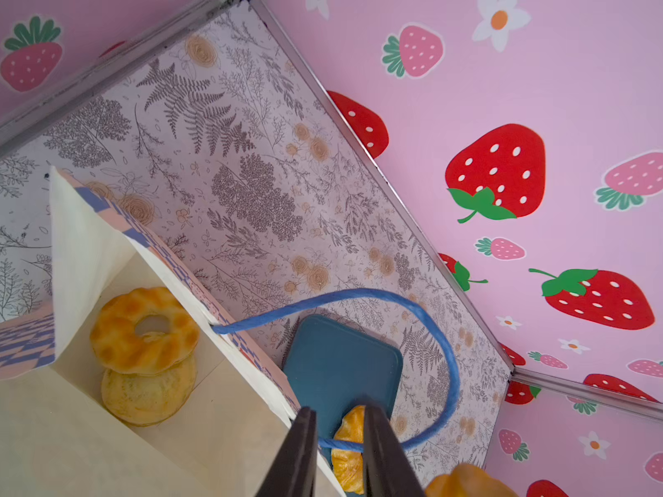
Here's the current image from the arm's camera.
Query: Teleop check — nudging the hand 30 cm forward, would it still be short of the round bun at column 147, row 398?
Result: no
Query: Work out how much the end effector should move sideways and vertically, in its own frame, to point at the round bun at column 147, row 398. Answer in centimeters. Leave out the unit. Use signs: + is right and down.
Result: (-21.1, 17.2)
